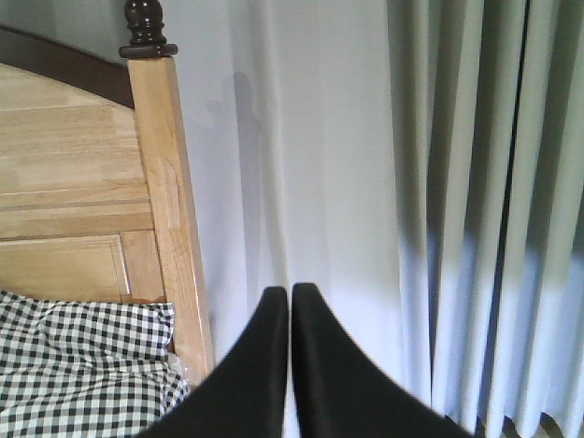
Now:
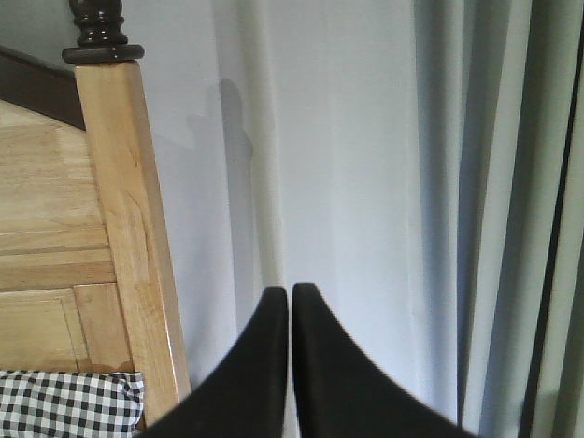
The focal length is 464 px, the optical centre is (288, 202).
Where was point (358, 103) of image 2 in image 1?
[344, 90]
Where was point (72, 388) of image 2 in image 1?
[118, 314]
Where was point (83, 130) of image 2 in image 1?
[132, 109]
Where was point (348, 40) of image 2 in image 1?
[335, 41]
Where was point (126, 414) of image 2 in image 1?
[160, 334]
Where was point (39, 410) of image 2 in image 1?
[93, 329]
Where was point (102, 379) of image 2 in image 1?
[141, 308]
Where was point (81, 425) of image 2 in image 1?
[126, 341]
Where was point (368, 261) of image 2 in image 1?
[352, 219]
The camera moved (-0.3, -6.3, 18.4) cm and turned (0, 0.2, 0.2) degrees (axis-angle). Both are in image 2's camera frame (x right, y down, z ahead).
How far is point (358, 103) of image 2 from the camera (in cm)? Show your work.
Same point in image 1: (344, 90)
Lens distortion: small
Corrected for the turn = (344, 90) rotated by (0, -0.2, -0.2) degrees = (342, 90)
Shift in x = 342 − 358 = -16 px
Pixels from centre = 342 − 288 = 54 px
Depth = (focal length × move right − pixels from centre × move ahead) / shift = (464 × (-0.3) − 54 × 18.4) / (-16) = (-139.2 − 993.6) / (-16) = -1132.8 / (-16) = 70.8 cm
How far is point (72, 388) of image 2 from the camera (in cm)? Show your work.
Same point in image 1: (118, 314)
Lens distortion: small
Corrected for the turn = (118, 314) rotated by (0, -0.2, -0.2) degrees = (117, 315)
Shift in y = 315 − 388 = -73 px
Pixels from centre = 315 − 202 = 113 px
Depth = (focal length × move down − pixels from centre × move ahead) / shift = (464 × (-6.3) − 113 × 18.4) / (-73) = (-2923.2 − 2079.2) / (-73) = -5002.4 / (-73) = 68.5 cm
